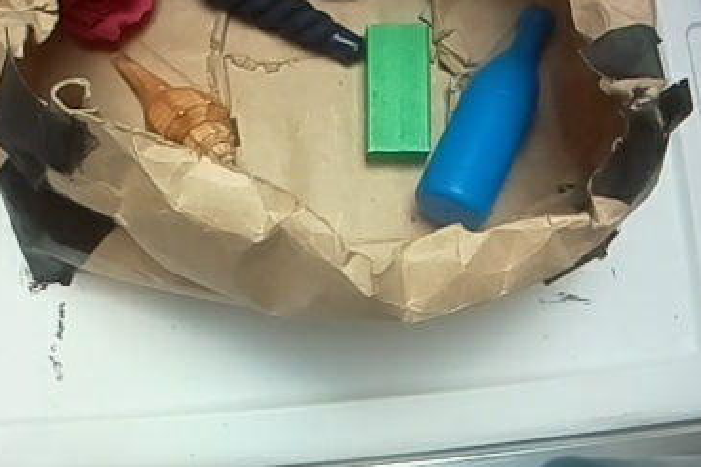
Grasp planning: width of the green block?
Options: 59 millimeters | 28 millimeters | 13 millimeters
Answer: 28 millimeters
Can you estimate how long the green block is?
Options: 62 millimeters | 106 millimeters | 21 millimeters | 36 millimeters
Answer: 62 millimeters
